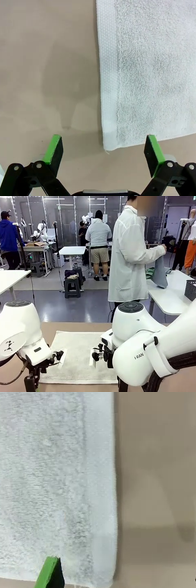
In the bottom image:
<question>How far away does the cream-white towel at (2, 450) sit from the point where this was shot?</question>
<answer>144 mm.</answer>
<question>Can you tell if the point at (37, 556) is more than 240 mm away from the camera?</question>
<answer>No.</answer>
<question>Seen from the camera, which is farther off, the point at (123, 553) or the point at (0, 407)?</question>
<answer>The point at (123, 553).</answer>
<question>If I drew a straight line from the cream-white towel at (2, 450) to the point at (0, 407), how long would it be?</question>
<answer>26 mm.</answer>
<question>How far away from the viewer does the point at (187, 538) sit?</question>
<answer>149 mm.</answer>
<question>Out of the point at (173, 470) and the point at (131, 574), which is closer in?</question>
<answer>The point at (173, 470).</answer>
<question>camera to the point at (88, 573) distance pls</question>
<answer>166 mm.</answer>
